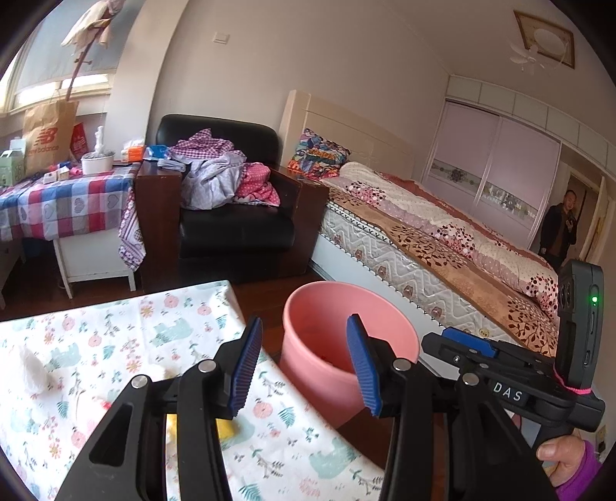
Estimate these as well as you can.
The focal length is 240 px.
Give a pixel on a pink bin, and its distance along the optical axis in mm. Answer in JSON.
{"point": [320, 312], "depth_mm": 457}
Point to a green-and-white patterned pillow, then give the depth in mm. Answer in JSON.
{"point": null, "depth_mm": null}
